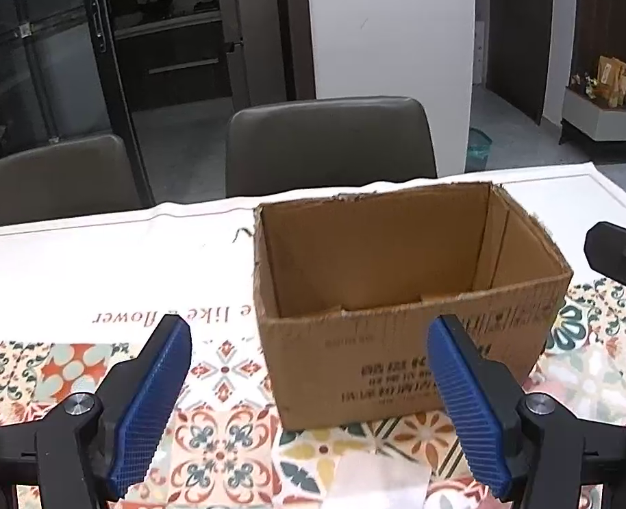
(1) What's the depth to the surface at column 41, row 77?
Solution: 132.0 cm
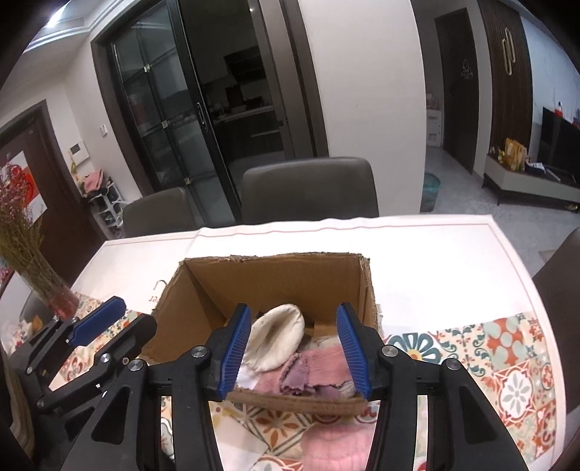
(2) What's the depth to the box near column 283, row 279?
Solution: 26.3 cm
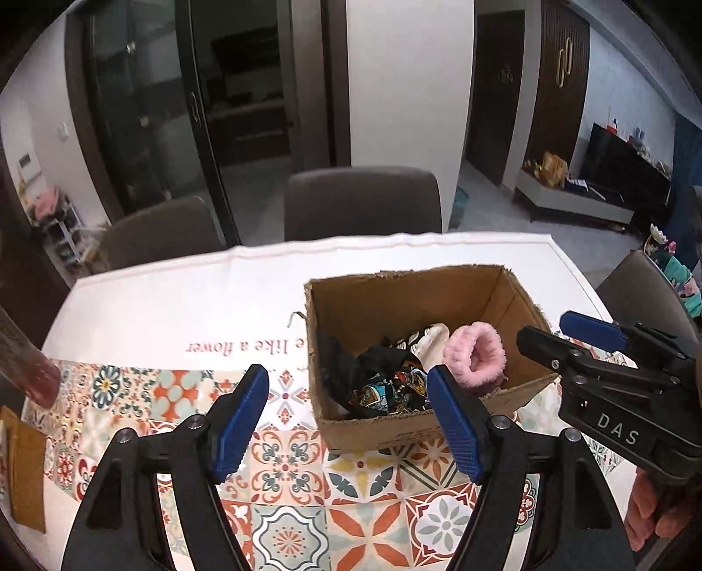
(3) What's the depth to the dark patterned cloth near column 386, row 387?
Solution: 24.1 cm
